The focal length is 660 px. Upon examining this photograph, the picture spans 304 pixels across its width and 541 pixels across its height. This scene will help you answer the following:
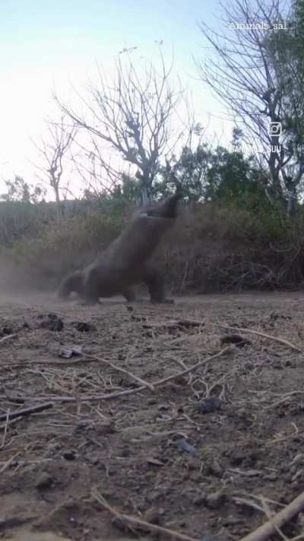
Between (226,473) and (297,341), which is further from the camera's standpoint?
(297,341)

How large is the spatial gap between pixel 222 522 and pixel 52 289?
37.3 feet

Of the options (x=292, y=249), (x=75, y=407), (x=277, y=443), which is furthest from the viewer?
(x=292, y=249)

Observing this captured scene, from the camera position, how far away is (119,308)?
26.2 ft

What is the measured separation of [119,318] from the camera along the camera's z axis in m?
6.54

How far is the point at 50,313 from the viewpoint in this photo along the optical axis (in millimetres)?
7129

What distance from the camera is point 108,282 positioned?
9.66 metres

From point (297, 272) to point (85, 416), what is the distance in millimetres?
9537

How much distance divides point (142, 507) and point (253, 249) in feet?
33.6

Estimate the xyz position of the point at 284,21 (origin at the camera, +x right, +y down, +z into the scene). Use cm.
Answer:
(356, -668, 1784)

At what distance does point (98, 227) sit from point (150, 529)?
1184cm

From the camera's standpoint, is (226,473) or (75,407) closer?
(226,473)

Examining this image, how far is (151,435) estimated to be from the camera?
2783 mm

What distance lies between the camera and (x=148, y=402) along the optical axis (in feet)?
10.7

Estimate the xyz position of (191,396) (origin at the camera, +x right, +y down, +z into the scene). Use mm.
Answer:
(202, 640, 3369)

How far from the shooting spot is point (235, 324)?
18.6 feet

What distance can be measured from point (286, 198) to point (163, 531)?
16330mm

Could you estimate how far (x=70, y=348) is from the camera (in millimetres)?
4520

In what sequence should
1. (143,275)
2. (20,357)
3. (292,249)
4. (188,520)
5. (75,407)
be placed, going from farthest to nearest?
(292,249)
(143,275)
(20,357)
(75,407)
(188,520)

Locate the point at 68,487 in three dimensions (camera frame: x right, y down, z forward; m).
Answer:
(-0.29, 0.76, 2.32)

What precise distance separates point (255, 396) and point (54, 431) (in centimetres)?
109

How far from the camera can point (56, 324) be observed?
548cm

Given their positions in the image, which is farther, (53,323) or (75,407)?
(53,323)
